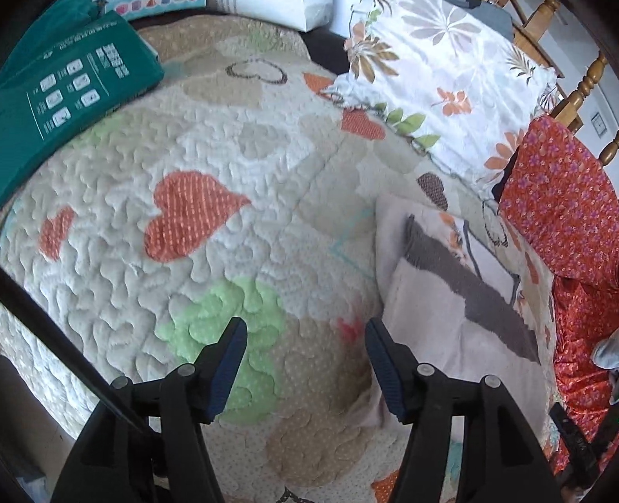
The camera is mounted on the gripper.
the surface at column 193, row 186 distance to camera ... 18.4 cm
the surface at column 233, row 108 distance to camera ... 24.8 cm
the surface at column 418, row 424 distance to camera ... 4.8 cm
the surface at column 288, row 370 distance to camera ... 14.6 cm
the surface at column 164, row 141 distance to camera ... 18.8 cm
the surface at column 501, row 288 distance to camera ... 28.9 cm
